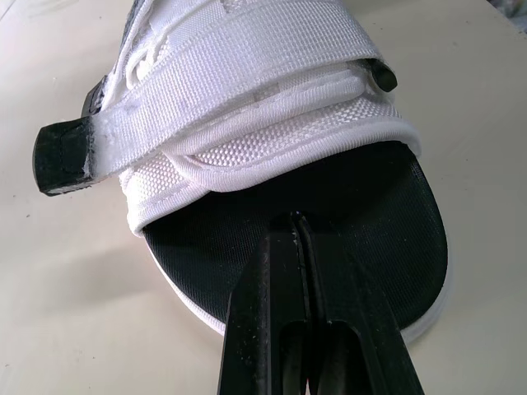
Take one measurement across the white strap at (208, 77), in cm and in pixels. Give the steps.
Physical size ~ 7.0 cm
Edges: (94, 127), (350, 16)
Size in pixels = sqrt((350 - 94)**2 + (127 - 16)**2) = 279 px
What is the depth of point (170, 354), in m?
0.088
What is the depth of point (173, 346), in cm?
8.9
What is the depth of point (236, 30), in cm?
7.6
